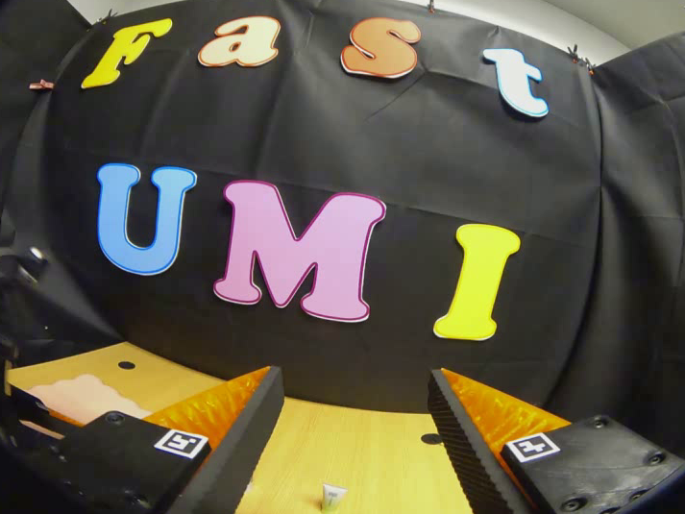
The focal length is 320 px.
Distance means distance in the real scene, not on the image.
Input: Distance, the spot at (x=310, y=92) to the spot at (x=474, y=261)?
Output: 23.9 inches
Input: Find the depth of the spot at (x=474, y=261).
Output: 25.9 inches
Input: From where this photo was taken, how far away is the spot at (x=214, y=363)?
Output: 30.4 inches
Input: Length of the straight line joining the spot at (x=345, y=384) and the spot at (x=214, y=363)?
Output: 14.5 inches
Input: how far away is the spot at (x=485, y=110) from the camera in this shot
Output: 24.9 inches
